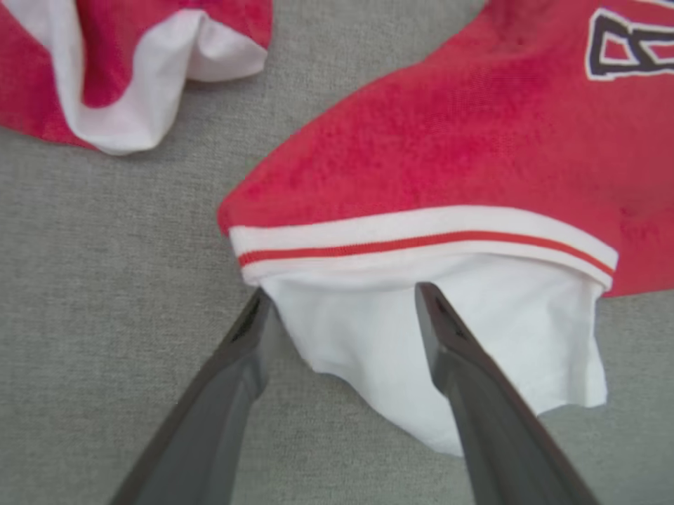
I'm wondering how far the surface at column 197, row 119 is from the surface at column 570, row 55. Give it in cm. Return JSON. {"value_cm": 14.8}
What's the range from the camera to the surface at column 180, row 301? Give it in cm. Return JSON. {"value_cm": 13.0}
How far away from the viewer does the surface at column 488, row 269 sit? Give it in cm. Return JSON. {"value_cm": 13.2}
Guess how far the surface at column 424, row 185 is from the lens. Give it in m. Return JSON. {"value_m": 0.120}
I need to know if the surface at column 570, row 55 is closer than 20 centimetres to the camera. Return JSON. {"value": true}
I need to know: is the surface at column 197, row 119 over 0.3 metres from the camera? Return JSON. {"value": false}
